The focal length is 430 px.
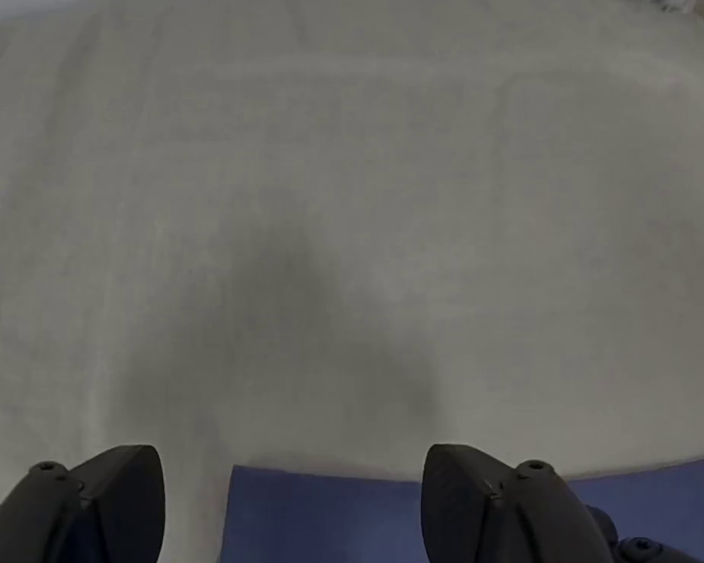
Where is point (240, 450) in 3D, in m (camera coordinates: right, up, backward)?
(-0.042, -0.066, -0.156)

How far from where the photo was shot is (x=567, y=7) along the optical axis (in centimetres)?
48.3

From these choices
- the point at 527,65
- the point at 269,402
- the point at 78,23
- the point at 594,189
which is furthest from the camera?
the point at 78,23

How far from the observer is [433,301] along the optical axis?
0.203 m

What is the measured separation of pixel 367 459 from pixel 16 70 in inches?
19.21

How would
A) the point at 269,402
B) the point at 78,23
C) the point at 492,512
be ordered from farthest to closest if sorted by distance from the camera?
1. the point at 78,23
2. the point at 269,402
3. the point at 492,512

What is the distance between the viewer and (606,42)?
0.416 m

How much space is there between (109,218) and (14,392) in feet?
0.358

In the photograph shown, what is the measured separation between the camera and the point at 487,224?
23.4 centimetres

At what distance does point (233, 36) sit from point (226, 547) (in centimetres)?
40.0

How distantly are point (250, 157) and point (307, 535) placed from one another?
0.206 metres

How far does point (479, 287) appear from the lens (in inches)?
8.27

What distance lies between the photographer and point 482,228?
23.2 cm

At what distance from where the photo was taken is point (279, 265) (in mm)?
206

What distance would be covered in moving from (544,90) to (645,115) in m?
0.110

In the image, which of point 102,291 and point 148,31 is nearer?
point 102,291

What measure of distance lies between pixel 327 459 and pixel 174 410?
64 mm

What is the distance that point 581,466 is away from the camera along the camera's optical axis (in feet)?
0.537

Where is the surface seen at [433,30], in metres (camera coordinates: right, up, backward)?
(0.088, 0.247, -0.381)

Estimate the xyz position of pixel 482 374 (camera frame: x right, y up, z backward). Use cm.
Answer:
(5.8, -4.1, -18.4)

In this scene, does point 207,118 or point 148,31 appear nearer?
point 207,118

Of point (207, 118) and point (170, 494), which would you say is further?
point (207, 118)

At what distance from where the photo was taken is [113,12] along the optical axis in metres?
0.408
